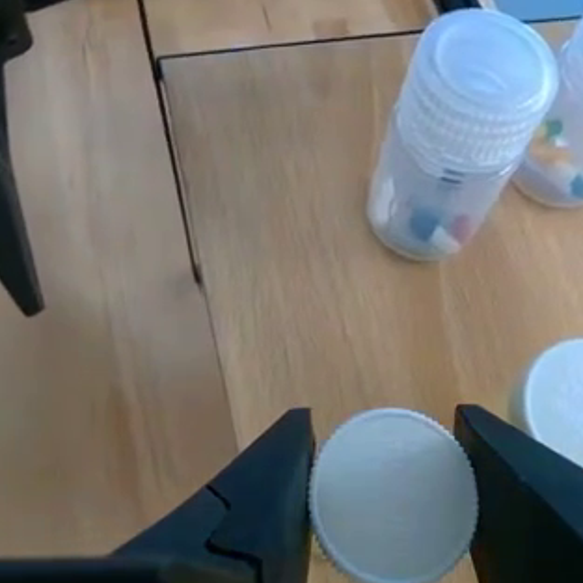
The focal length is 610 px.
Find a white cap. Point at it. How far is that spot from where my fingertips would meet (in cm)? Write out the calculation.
Where the fingertips would meet: pixel (391, 434), depth ≈ 10.9 cm
White cap: pixel (392, 494), depth ≈ 8.7 cm
Ahead = object depth − fingertip depth = 8.7 − 10.9 = -2.2 cm
Right of the fingertips ≈ -0.2 cm
Down from the fingertips ≈ 0.5 cm
Straight-line distance = √(ahead² + right² + down²) = √((-2.2)² + (-0.2)² + 0.5²) = 2.3 cm
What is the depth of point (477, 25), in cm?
13.3
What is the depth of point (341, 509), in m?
0.085
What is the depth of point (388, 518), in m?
0.085
